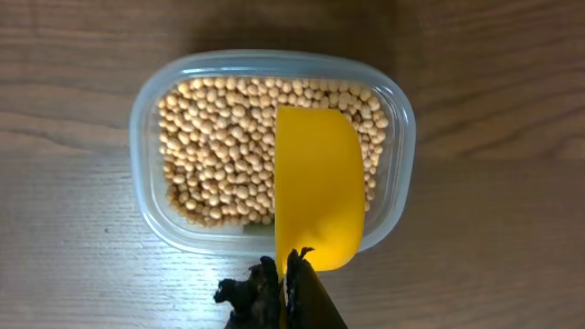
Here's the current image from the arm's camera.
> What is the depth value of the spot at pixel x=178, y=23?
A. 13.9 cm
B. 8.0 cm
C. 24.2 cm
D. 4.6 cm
C
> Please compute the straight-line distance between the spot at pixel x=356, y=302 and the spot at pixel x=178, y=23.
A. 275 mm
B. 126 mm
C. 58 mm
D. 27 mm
A
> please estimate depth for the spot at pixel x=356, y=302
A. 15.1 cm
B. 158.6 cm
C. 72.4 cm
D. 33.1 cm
D
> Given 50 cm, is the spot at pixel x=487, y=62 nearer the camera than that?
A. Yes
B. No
A
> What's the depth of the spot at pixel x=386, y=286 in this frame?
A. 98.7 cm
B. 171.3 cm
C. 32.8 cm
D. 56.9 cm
C
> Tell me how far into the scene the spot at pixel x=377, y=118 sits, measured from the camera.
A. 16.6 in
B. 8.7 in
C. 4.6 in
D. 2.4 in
B
